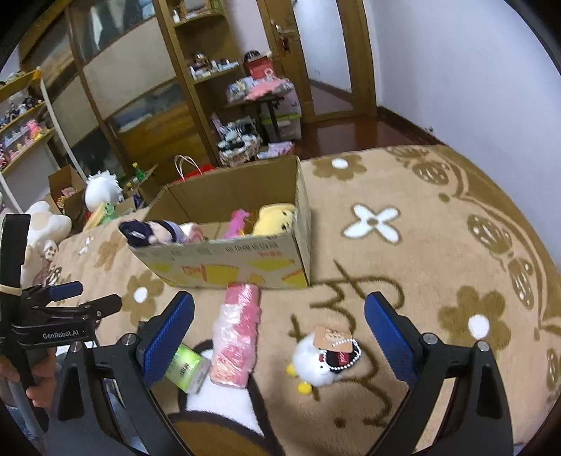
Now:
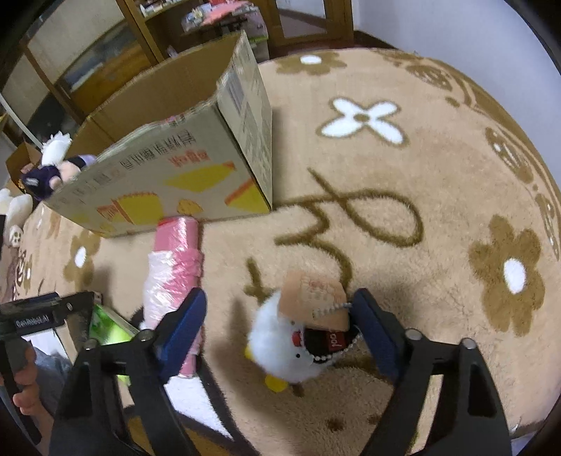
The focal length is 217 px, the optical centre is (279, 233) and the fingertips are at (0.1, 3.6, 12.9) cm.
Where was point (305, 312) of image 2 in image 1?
[327, 343]
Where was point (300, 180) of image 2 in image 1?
[328, 267]
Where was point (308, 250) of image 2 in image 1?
[330, 311]
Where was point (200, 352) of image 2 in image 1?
[252, 371]
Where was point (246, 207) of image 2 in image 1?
[293, 283]
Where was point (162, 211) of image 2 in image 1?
[235, 278]
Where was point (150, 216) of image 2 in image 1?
[222, 279]
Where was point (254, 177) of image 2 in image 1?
[303, 268]
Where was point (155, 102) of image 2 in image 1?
[226, 192]
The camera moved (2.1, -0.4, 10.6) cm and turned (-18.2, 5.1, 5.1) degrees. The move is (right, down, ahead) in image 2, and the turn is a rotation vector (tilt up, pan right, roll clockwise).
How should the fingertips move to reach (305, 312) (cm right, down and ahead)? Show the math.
In image 1: (327, 343)
Lens distortion: too large to triangulate
Depth by eye ≈ 11.0 cm
Right of the camera ≈ 1.4 cm
Down from the camera ≈ 4.2 cm
From the fingertips = (right, down, depth) − fingertips = (1.4, 4.2, 11.0) − (0.1, 3.6, 12.9) = (1.3, 0.6, -1.9) cm
Between the fingers? yes
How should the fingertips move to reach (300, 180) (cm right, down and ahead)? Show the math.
In image 1: (328, 267)
Lens distortion: too large to triangulate
Depth by eye ≈ 18.1 cm
Right of the camera = (x − centre x) × depth ÷ focal length = (300 − 279) × 18.1 ÷ 217 = 1.8 cm
Down from the camera = (y − centre y) × depth ÷ focal length = (180 − 233) × 18.1 ÷ 217 = -4.4 cm
From the fingertips = (right, down, depth) − fingertips = (1.8, -4.4, 18.1) − (0.1, 3.6, 12.9) = (1.7, -8.0, 5.2) cm
Between the fingers? no
